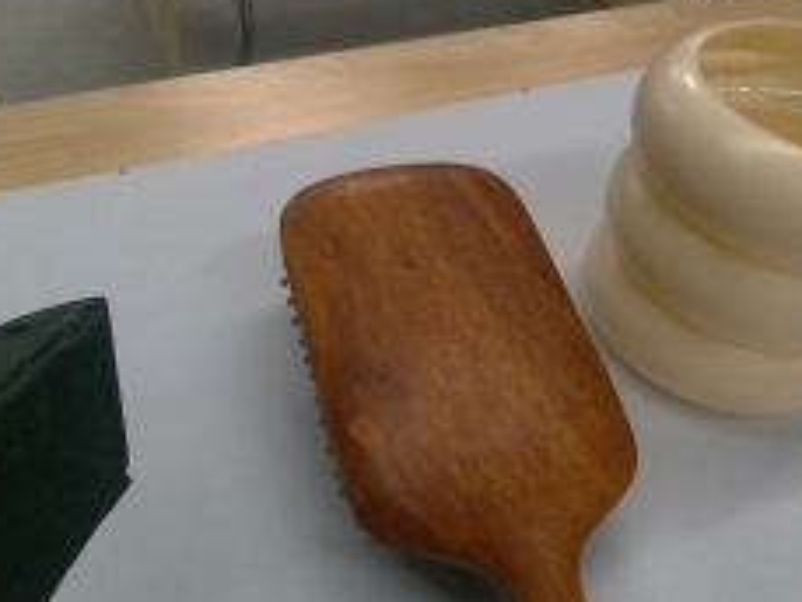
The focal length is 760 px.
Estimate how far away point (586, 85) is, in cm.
40.4
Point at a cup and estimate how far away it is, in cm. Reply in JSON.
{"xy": [796, 208], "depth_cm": 19.5}
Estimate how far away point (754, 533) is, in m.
0.230
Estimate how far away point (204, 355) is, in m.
0.262
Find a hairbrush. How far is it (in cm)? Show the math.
Position in the image: (460, 383)
Endpoints: (344, 496), (622, 413)
Size in the image = √((622 − 344)² + (496 − 413)²) = 290 px
True size ≈ 8.0 cm
Depth = focal length × true size / size in the image = 760 × 8.0 / 290 = 21.0 cm
